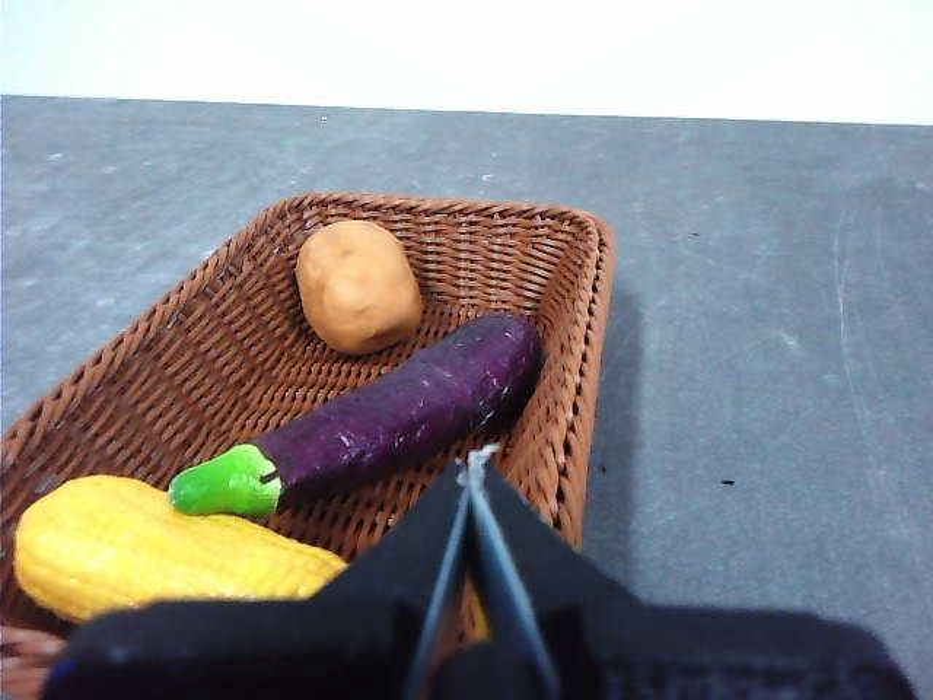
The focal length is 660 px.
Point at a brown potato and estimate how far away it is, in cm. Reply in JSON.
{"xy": [360, 288], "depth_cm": 29.9}
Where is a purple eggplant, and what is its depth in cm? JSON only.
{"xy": [392, 414], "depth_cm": 24.3}
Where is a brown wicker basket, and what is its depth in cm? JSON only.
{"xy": [174, 352], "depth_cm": 28.2}
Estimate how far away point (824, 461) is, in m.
0.291
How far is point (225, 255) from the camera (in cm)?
32.3
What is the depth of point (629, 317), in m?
0.389
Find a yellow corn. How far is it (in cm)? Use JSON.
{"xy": [147, 546], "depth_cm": 19.0}
